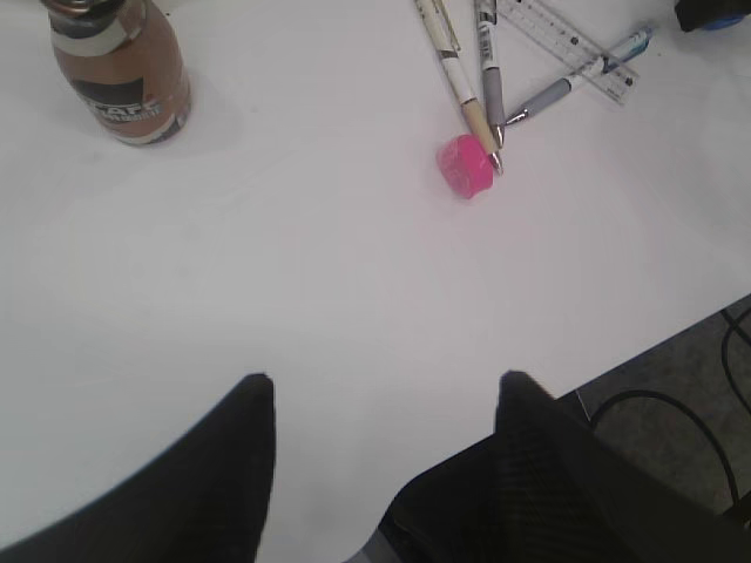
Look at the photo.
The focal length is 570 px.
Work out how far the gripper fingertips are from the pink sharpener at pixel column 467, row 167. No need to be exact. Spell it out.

Two hundred sixty-three millimetres.

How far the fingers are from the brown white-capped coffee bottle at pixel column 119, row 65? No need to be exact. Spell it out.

Two hundred twenty-one millimetres.

